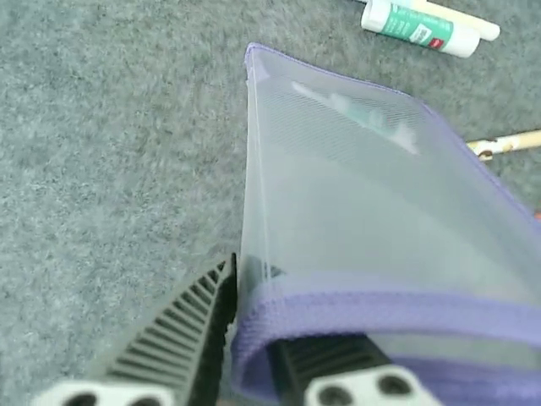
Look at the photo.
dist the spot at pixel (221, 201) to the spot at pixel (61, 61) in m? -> ~0.133 m
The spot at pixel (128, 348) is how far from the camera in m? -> ~0.086 m
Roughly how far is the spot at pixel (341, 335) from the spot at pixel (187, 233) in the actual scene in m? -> ~0.173 m
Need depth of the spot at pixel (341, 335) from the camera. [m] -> ~0.090 m
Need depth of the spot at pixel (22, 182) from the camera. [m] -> ~0.234 m
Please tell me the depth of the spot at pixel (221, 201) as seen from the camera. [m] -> ~0.252 m
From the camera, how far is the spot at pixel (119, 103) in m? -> ~0.244 m
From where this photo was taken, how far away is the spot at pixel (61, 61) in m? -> ~0.240 m
